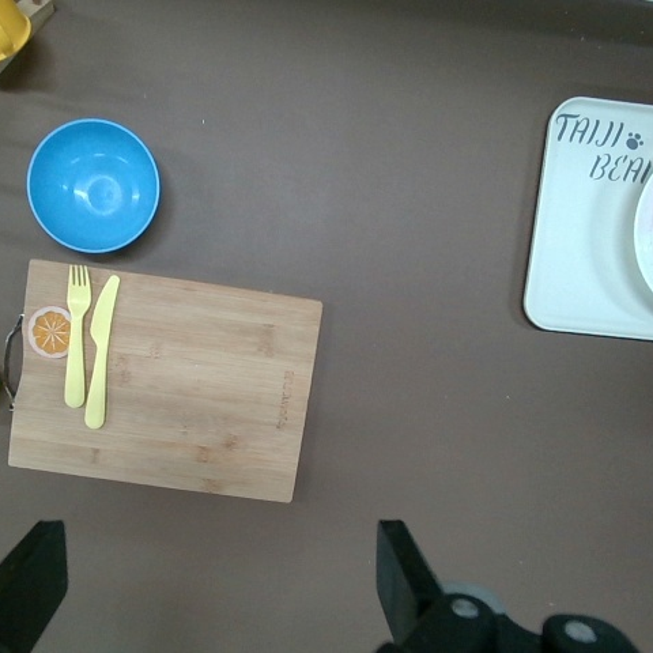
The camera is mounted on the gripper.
Verify: width of the orange seen at [51, 323] > 30 mm?
A: Yes B: No
=> A
The orange seen at [51, 323] — depth?
A: 582 mm B: 870 mm
=> A
